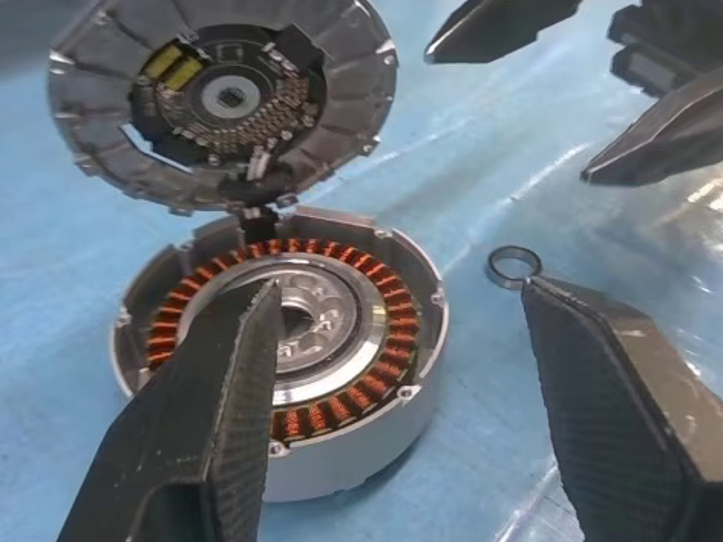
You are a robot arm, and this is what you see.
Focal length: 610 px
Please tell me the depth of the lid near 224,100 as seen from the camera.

159 millimeters

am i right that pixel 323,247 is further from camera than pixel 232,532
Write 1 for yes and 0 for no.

1

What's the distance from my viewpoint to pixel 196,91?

155 millimeters

